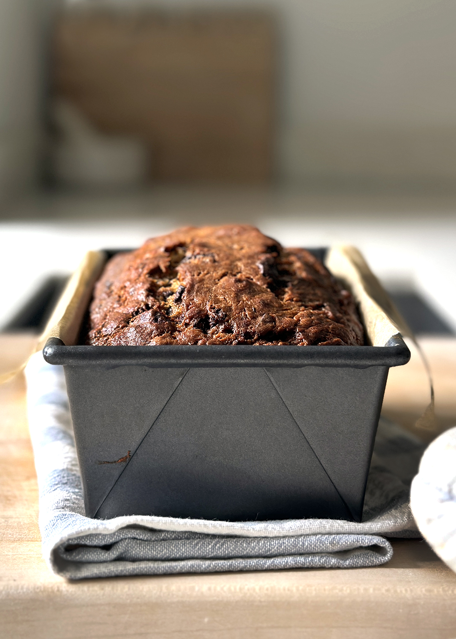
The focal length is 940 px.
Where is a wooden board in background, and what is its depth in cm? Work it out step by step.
Pixel: (176, 86)
Opposite edges: (55, 34), (271, 126)
Size in pixels = √((271 - 55)² + (126 - 34)²) = 235 px
Real size ≈ 27.0 cm
Depth = focal length × real size / size in pixels = 940 × 27.0 / 235 = 108.0 cm
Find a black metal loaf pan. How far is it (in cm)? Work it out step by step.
Pixel: (225, 418)
Opposite edges: (72, 415), (378, 418)
Size in pixels = √((378 - 72)² + (418 - 415)²) = 306 px
Real size ≈ 11.7 cm
Depth = focal length × real size / size in pixels = 940 × 11.7 / 306 = 35.9 cm
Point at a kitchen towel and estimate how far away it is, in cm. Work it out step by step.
Pixel: (201, 537)
Opposite edges: (41, 496), (418, 534)
Size in pixels = √((418 - 41)² + (534 - 496)²) = 379 px
Real size ≈ 14.6 cm
Depth = focal length × real size / size in pixels = 940 × 14.6 / 379 = 36.2 cm
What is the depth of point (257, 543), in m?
0.362
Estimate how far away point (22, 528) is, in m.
0.388
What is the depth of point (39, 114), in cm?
106.6
